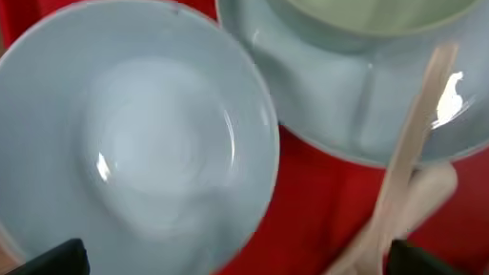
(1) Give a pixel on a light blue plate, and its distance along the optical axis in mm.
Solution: (315,97), 167mm
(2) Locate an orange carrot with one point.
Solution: The camera can't see the orange carrot from here.
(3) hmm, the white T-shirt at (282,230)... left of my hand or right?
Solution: I don't see any white T-shirt in this image.
